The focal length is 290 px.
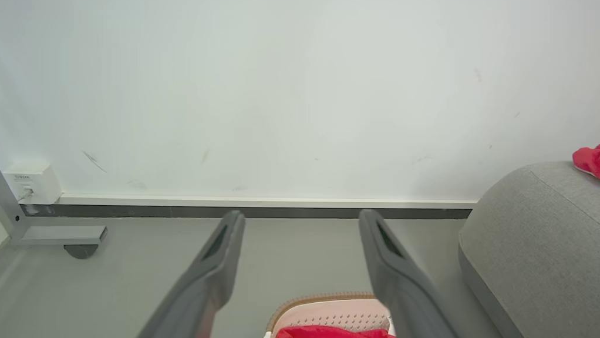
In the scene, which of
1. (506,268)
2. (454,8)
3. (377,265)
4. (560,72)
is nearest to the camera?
(377,265)

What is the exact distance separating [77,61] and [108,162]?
0.772 feet

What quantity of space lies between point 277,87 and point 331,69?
0.125 meters

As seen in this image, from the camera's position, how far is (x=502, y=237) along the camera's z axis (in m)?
0.540

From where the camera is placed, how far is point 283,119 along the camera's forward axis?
0.694 m

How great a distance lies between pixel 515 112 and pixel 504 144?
0.307 ft

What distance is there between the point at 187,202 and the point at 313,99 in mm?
430

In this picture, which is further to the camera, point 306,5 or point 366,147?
point 366,147

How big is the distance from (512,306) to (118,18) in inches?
36.14

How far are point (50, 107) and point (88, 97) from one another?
9.3cm

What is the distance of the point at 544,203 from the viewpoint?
484 millimetres

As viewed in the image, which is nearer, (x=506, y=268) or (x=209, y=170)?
(x=506, y=268)

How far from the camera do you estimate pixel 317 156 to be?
754 millimetres

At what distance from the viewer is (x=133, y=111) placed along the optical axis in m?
0.643

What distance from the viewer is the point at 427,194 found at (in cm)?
86.2

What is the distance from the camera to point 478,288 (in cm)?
59.7

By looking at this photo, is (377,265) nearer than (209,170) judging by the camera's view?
Yes

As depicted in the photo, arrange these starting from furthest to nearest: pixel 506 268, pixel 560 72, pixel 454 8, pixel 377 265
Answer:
pixel 560 72, pixel 454 8, pixel 506 268, pixel 377 265

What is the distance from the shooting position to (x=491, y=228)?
56.8 cm

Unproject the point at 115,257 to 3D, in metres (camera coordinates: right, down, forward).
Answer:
(-0.444, 0.213, 0.658)

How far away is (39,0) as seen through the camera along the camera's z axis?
520 mm

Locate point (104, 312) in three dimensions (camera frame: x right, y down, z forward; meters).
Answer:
(-0.396, 0.290, 0.537)

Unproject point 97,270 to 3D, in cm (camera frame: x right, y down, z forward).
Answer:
(-46.7, 23.2, 62.1)
